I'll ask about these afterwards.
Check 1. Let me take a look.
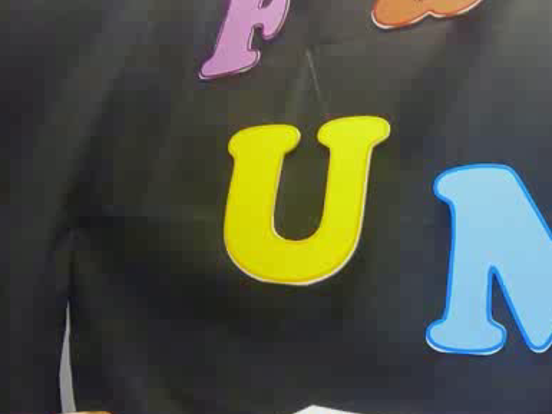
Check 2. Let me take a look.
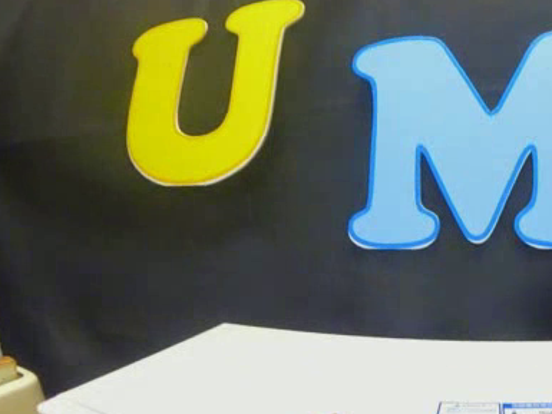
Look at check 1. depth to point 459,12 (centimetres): 71.4
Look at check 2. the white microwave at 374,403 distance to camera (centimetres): 28.3
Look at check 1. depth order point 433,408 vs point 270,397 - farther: point 270,397
